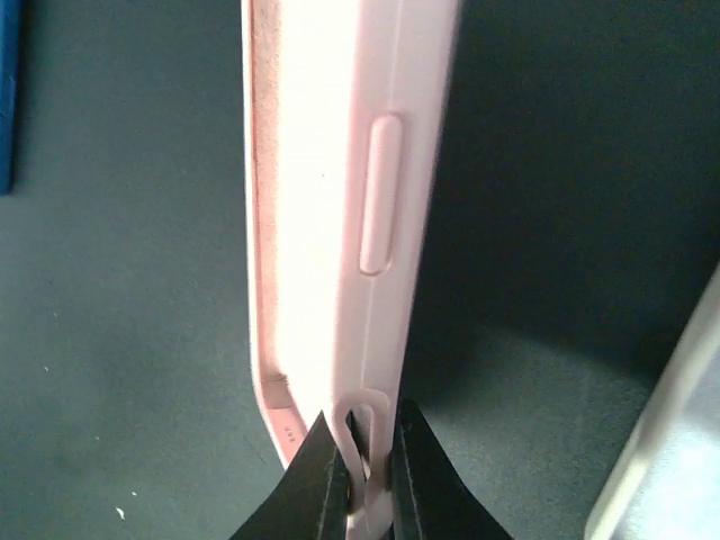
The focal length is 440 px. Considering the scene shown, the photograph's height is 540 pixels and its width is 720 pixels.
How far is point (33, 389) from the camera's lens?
0.754ft

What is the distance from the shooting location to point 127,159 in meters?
0.170

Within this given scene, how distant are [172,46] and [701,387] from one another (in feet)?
0.593

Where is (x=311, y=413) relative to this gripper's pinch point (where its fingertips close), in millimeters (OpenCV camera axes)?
(-16, 8, 32)

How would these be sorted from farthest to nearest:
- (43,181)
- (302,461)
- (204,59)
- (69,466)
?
(69,466) → (43,181) → (204,59) → (302,461)

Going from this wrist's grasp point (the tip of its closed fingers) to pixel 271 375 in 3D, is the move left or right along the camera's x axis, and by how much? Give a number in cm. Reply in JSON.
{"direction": "left", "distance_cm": 3.0}

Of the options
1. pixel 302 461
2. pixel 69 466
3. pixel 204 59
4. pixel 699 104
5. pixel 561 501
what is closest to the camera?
pixel 302 461

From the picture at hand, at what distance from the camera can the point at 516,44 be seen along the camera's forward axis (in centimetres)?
10.2

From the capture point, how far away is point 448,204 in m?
0.114

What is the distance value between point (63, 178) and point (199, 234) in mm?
85

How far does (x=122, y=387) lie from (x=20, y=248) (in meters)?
0.092

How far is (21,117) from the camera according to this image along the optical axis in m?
0.200

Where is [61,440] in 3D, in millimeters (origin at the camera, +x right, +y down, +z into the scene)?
(-151, 87, 223)

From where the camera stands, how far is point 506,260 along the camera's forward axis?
4.31 inches

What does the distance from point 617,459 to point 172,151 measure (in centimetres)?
16.5

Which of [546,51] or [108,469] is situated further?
[108,469]

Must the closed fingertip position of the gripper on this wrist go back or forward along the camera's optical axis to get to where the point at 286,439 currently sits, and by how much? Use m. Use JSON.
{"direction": "forward", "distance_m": 0.031}

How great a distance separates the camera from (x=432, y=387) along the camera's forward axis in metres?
0.123

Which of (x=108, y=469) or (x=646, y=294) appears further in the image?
(x=108, y=469)

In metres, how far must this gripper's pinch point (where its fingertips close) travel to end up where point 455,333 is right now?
0.037

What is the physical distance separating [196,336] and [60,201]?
0.096m

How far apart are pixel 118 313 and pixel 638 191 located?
0.623 feet

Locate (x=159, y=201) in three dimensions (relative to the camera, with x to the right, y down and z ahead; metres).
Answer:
(-0.074, -0.026, 0.165)

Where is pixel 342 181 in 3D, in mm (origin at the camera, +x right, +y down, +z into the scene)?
(-1, -9, 47)

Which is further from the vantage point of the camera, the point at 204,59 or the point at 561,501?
the point at 204,59

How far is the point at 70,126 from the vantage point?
18.4cm

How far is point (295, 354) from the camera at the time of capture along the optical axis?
130mm
